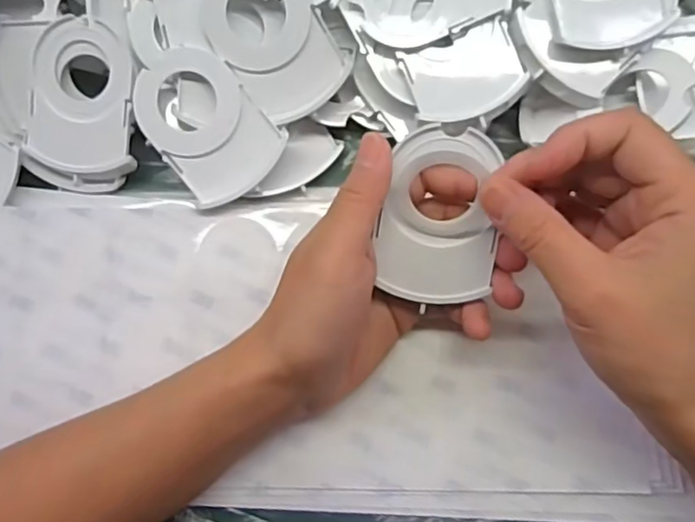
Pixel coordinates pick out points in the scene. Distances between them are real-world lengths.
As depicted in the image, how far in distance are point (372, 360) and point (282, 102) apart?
0.138m

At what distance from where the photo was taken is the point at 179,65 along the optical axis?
0.318 metres

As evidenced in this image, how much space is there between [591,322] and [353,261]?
9.2 cm

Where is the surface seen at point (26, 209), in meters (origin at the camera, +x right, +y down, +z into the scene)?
(-0.169, -0.027, 0.327)

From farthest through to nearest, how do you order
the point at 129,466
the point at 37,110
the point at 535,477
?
the point at 37,110, the point at 535,477, the point at 129,466

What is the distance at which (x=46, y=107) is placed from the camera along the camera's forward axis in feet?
1.057

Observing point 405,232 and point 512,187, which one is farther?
point 405,232

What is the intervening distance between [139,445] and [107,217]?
128 millimetres

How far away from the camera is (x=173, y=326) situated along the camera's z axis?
12.35 inches

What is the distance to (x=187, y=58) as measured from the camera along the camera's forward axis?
0.318 meters

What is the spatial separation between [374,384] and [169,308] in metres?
0.110

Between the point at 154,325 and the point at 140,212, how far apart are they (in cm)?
6.0

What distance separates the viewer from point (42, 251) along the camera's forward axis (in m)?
0.322

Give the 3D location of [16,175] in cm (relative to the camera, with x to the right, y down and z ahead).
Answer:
(-17.4, -4.5, 32.7)

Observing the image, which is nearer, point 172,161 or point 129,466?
point 129,466

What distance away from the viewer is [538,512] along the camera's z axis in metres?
0.293

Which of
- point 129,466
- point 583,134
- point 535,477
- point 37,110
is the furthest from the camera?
point 37,110

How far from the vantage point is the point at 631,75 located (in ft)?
1.014

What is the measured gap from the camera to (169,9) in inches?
12.53

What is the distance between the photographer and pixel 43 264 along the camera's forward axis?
0.321m

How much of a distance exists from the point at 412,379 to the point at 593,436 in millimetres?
89

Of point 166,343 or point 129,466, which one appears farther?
point 166,343

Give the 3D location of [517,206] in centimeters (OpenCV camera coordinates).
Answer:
(6.6, -2.1, 24.2)
